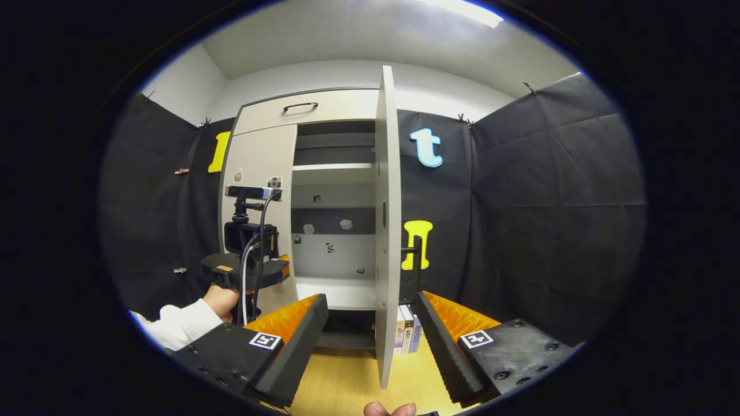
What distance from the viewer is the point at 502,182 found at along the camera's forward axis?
726 millimetres

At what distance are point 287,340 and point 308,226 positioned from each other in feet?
2.23

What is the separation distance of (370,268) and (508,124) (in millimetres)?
1061

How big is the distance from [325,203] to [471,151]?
0.89m

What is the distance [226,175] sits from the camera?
429 millimetres

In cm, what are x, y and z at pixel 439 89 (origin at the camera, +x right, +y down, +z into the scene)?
(49.0, -100.2, 97.6)

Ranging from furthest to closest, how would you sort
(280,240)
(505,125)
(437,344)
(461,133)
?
(461,133)
(505,125)
(280,240)
(437,344)

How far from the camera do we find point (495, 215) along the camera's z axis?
764 mm

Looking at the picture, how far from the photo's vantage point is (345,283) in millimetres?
647

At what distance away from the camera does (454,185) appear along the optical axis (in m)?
0.91

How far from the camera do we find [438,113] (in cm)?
95.1

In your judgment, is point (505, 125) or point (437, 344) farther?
point (505, 125)

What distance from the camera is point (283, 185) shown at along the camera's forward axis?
0.44 metres

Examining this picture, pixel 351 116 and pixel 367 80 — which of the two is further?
pixel 367 80

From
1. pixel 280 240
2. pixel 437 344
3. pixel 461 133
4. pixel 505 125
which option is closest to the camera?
pixel 437 344

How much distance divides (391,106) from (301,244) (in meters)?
0.67

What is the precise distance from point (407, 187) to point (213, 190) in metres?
1.03

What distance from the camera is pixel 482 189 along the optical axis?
0.85 metres

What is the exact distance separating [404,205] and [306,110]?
642 millimetres

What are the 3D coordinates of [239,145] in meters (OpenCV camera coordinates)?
(-0.417, -0.242, 0.440)

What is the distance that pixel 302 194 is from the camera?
0.72 m

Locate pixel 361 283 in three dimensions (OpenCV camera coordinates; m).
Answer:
(-0.036, 0.304, 0.647)
